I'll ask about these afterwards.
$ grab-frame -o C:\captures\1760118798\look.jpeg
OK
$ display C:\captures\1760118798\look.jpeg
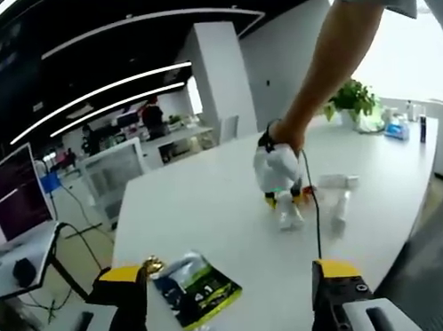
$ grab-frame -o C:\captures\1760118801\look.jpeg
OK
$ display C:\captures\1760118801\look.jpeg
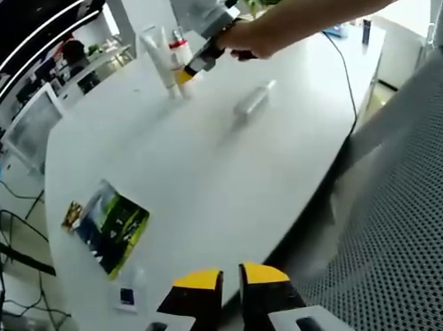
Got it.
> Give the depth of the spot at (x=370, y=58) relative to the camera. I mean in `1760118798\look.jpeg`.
5.2ft
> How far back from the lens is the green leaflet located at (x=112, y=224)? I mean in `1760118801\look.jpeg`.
0.8ft
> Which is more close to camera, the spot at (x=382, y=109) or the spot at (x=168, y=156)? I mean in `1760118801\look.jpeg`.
The spot at (x=382, y=109)
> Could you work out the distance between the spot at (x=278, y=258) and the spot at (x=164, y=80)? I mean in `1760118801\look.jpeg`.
1.4ft
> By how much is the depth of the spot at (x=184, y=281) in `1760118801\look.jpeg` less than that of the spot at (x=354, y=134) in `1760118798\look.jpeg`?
2.5ft
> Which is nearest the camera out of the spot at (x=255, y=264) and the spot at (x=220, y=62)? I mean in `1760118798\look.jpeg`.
The spot at (x=255, y=264)
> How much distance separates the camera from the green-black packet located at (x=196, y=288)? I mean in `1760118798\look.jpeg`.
0.9ft
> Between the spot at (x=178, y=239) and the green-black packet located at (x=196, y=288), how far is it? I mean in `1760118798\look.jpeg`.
0.5ft
